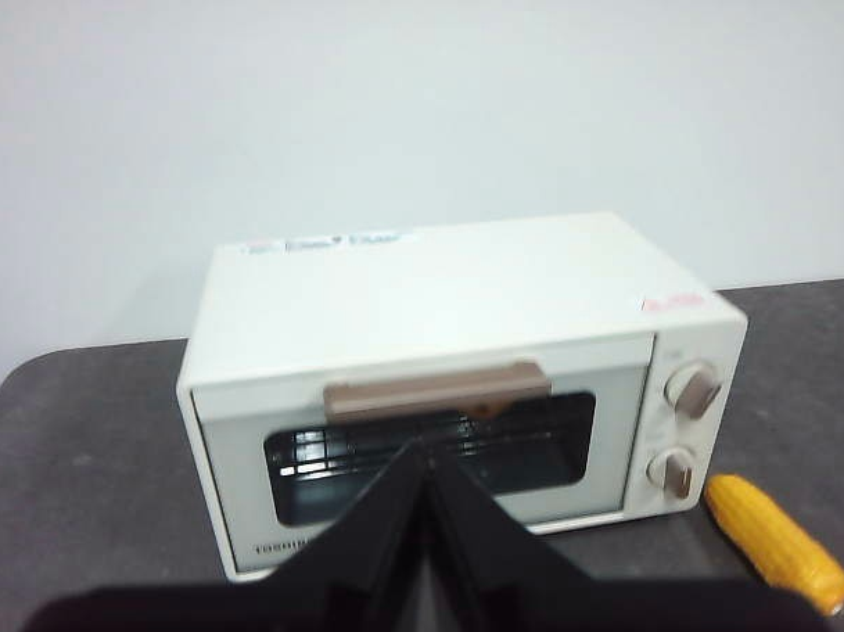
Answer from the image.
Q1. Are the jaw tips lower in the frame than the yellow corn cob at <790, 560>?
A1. no

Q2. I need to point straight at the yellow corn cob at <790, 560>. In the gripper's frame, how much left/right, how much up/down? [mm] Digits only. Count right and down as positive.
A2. (+257, +234)

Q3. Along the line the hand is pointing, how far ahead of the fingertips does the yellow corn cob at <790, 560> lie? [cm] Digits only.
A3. 25.5

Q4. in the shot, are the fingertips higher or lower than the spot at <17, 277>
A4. lower

